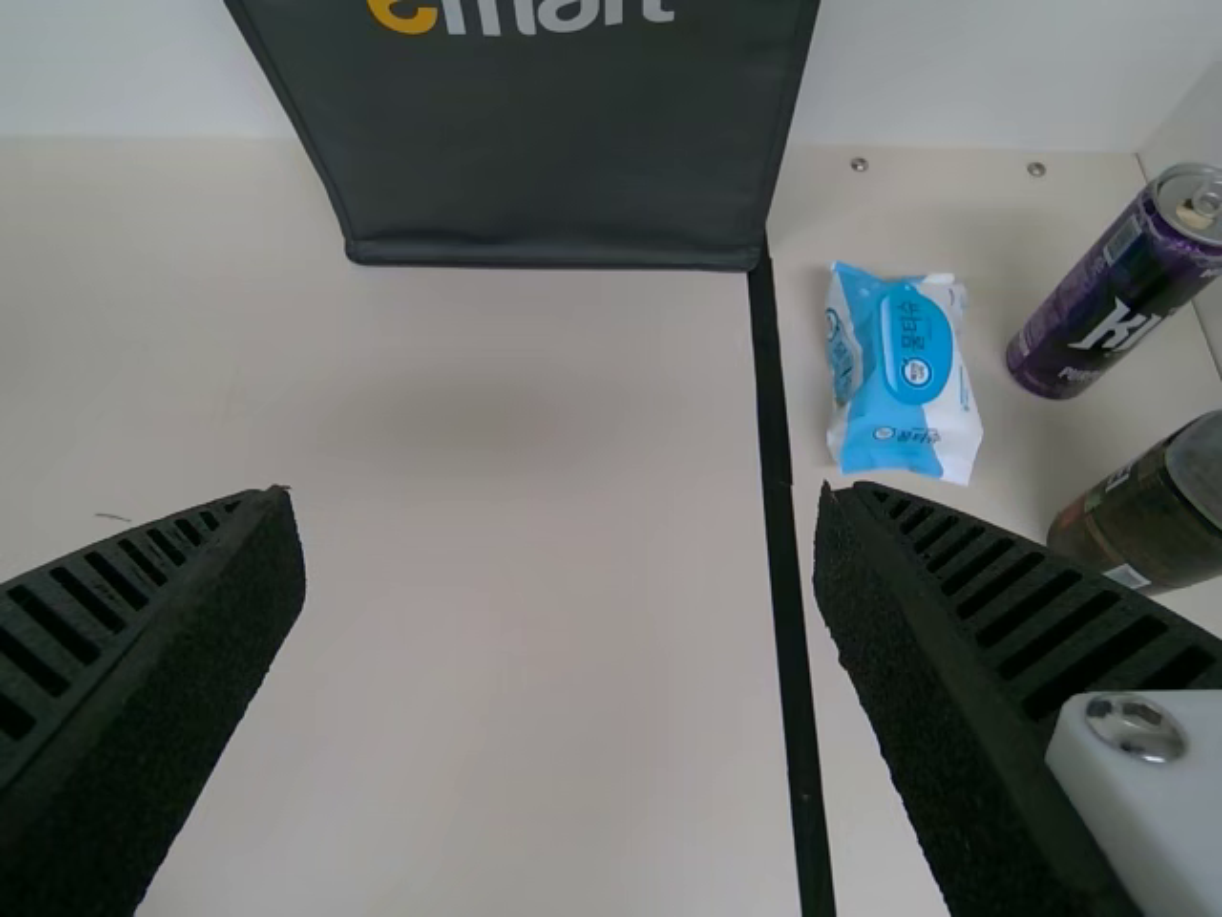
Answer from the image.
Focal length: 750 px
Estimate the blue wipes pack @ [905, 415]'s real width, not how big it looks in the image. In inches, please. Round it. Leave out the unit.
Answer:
3
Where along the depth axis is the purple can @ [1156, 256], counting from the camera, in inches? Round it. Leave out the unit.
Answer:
15
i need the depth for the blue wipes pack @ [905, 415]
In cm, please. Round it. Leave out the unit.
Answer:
44
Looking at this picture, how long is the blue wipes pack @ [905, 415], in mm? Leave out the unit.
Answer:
120
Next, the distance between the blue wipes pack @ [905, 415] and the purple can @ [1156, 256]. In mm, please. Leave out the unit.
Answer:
146
